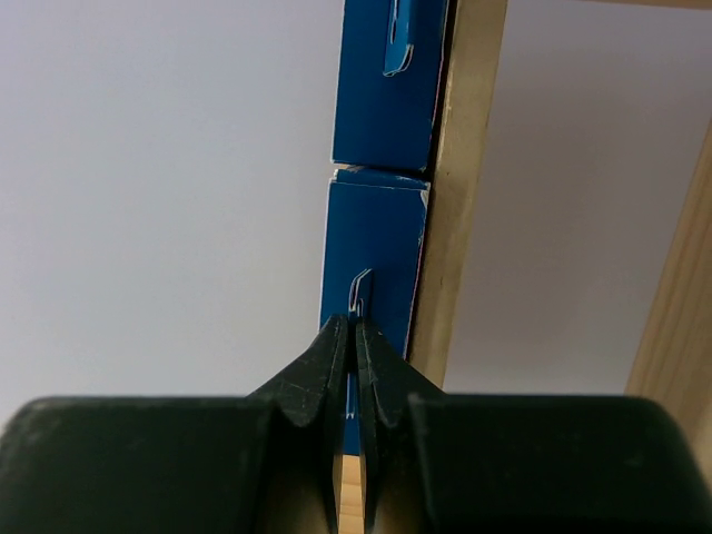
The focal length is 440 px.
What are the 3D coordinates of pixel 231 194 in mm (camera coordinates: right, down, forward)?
(-112, -66, 403)

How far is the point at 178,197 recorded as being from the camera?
406 millimetres

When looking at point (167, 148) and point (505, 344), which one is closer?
point (167, 148)

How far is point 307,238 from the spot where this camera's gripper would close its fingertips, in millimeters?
271

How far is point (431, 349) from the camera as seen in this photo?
0.17 metres

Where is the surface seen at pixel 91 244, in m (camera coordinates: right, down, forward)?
(-0.256, -0.021, 0.424)

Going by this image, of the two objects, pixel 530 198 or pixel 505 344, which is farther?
pixel 505 344

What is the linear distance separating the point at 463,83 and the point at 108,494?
0.14m

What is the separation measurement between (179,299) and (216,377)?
9.3 centimetres

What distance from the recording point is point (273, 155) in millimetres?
391

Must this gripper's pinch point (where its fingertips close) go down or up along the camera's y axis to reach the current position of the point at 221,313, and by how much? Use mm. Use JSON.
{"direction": "down", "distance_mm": 29}

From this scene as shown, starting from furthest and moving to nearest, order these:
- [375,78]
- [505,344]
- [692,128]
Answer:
[505,344] → [692,128] → [375,78]

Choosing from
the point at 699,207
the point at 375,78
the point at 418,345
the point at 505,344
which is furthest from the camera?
the point at 505,344

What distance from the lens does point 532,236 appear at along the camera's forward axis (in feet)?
1.31

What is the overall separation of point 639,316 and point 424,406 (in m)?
0.46

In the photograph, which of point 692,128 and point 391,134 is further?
point 692,128

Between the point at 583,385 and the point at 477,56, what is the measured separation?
40.1 cm

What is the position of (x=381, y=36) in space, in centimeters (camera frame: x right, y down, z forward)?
(0.9, -7.4, 14.0)

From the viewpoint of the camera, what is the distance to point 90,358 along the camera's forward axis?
464mm

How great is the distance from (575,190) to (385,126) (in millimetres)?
301

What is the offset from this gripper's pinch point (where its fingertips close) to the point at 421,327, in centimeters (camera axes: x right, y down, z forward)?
(2.8, 0.5, 1.6)

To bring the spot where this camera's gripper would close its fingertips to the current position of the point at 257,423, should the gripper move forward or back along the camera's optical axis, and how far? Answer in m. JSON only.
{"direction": "back", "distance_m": 0.110}

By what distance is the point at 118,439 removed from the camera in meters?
0.03

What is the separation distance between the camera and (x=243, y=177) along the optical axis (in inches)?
15.66

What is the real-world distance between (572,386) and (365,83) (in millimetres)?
410

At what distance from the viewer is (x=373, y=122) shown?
14.8cm

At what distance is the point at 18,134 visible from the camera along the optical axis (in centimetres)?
39.7
